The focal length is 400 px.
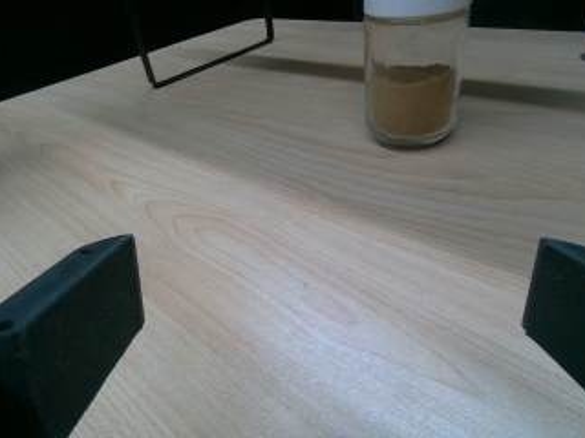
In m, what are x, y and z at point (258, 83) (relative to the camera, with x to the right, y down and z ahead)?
(-0.050, -0.203, 0.592)

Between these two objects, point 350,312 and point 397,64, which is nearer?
point 350,312

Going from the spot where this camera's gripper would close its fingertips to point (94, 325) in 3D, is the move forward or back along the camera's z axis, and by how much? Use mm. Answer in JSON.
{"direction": "back", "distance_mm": 37}

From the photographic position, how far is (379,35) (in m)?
0.337

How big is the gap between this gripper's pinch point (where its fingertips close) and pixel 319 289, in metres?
0.141

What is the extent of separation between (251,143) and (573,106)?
0.346 m

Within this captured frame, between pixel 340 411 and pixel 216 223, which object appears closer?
pixel 340 411

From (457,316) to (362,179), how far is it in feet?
0.511

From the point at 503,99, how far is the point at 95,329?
0.496 m

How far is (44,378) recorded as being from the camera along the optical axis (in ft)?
0.202

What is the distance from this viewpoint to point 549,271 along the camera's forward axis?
0.285 feet

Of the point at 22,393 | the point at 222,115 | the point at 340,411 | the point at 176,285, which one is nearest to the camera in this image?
the point at 22,393

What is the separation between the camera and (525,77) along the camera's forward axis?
1.644 ft

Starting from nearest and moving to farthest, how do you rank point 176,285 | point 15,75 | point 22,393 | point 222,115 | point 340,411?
point 22,393
point 340,411
point 176,285
point 222,115
point 15,75

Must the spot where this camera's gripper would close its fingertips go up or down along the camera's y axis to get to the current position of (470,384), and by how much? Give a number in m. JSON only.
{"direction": "down", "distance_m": 0.073}

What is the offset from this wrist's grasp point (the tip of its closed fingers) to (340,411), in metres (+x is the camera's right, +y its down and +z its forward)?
(0.013, 0.083, 0.072)

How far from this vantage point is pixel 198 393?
199 millimetres

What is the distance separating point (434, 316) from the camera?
222mm

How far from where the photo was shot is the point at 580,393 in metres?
0.179

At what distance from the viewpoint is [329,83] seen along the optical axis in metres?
0.559

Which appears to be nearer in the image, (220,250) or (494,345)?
(494,345)

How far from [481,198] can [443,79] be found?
0.374 ft

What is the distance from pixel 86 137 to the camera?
48.9 cm

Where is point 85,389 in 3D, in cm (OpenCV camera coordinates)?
(-3.8, 3.1, 7.2)

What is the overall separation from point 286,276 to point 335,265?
33 mm

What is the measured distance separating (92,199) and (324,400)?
0.287 metres

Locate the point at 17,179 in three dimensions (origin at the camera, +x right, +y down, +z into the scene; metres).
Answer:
(-0.289, -0.041, 0.417)
